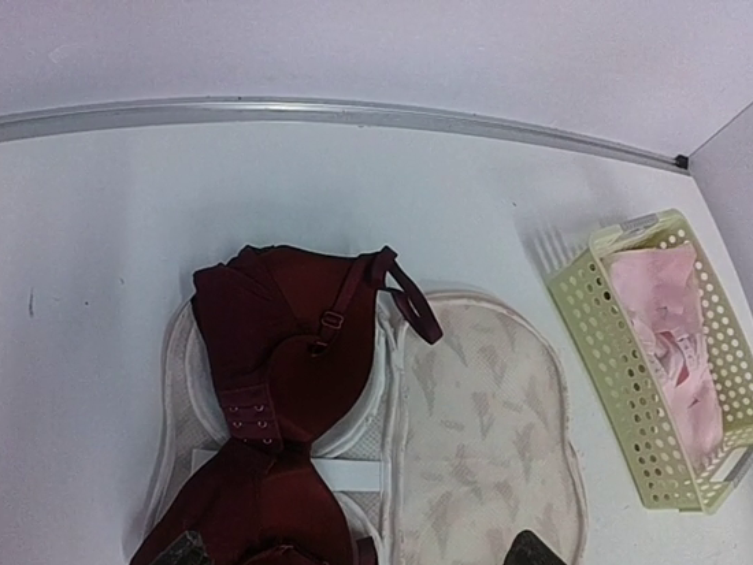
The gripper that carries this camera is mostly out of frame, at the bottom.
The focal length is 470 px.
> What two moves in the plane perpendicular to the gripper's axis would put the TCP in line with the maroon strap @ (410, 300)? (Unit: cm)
Shift 3.8 cm right and 5.5 cm down.
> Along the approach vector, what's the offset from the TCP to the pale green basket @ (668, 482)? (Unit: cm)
19.9 cm more.
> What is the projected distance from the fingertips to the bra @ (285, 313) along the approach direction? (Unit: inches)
Looks like 9.4 in.
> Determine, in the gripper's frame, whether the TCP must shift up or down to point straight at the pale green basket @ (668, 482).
Move the gripper down.
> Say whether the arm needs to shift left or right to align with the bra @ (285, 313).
The answer is left.
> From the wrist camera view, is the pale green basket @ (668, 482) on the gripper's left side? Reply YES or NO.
NO.
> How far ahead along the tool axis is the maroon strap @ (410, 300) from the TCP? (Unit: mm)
About 278 mm.
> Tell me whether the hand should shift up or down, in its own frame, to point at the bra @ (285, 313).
Go down.
